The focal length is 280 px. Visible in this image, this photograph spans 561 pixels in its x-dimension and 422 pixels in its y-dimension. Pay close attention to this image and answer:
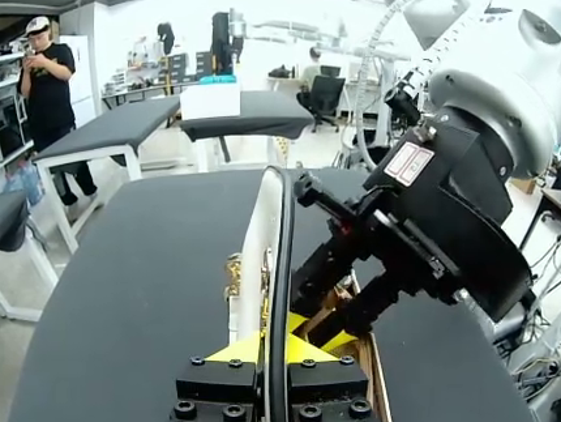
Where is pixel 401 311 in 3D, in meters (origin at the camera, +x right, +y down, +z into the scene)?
(0.179, 0.144, 0.359)

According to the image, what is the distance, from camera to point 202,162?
1623 mm

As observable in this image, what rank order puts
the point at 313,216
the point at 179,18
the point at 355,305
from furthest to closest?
the point at 179,18 > the point at 313,216 > the point at 355,305

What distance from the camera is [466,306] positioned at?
0.359 m

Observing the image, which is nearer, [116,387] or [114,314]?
[116,387]

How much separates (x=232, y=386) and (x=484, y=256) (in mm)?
106

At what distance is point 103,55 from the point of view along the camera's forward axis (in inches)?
161.95

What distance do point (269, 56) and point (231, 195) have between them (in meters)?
4.896

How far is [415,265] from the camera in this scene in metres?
0.153

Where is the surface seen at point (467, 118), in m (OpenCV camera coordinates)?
(0.109, -0.057, 0.128)

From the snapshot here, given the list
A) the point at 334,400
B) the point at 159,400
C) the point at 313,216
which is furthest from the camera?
the point at 313,216

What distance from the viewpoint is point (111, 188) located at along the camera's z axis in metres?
2.353

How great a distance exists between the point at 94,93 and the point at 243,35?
178.65 inches

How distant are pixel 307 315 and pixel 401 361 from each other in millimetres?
206

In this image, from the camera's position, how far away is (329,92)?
13.046ft

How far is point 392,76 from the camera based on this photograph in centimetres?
175.9

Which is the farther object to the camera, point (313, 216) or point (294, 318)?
point (313, 216)

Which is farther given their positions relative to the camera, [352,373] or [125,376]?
[125,376]

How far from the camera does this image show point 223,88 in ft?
4.766

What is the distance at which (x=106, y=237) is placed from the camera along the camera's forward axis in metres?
0.490

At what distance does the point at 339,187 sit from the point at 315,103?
12.605ft

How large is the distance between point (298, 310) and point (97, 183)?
9.827 ft

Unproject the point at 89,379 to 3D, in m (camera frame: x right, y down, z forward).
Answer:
(-0.240, 0.205, 0.235)
